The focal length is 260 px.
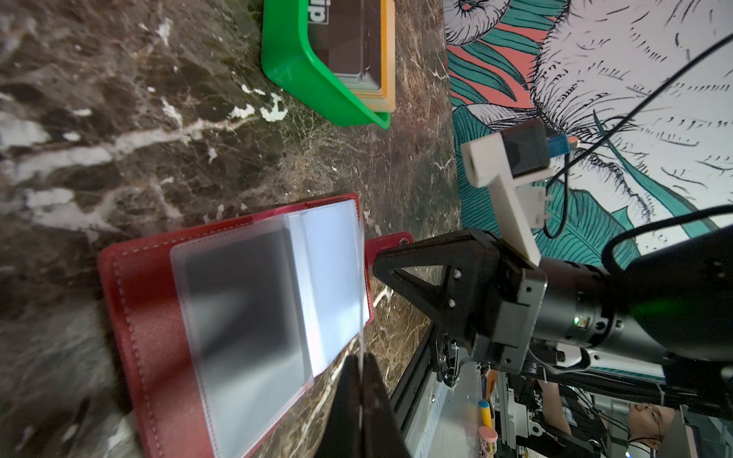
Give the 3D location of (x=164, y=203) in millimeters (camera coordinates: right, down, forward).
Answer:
(-77, -7, 102)

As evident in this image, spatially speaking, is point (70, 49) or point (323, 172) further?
point (323, 172)

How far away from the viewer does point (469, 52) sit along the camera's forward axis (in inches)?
25.16

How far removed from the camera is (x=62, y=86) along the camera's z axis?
80 millimetres

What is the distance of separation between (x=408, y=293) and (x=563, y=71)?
2.100 feet

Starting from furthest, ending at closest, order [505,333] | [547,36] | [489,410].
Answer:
[489,410] → [547,36] → [505,333]

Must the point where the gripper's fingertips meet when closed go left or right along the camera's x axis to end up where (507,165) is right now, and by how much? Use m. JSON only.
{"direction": "right", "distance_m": 0.098}

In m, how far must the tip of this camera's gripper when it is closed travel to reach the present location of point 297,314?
0.063

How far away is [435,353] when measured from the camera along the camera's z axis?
0.369m

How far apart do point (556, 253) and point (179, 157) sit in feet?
2.468

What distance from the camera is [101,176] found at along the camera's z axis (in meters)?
0.087

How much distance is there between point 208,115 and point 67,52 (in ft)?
0.145

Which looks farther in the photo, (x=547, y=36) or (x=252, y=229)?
(x=547, y=36)

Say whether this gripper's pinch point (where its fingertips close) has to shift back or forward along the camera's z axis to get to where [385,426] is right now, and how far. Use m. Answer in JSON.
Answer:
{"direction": "back", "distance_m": 0.032}

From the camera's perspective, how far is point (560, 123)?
569 mm

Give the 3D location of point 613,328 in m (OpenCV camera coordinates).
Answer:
(0.163, 0.064, 0.164)

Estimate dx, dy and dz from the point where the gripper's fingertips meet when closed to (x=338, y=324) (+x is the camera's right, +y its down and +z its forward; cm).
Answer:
(-1.4, 1.6, 8.5)

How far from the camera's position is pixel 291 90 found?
15.6 cm

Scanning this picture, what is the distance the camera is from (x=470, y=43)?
0.635m

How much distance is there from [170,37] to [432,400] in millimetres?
430

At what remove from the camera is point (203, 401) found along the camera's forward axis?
0.103 meters

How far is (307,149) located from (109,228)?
111 mm

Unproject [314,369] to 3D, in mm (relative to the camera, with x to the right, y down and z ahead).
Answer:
(-27, 85, 157)

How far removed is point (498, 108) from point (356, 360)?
0.705m

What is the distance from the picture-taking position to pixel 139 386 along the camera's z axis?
8.7 centimetres

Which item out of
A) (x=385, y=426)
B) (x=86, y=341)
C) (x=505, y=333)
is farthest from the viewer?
(x=505, y=333)

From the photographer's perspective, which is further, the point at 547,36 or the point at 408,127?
the point at 547,36
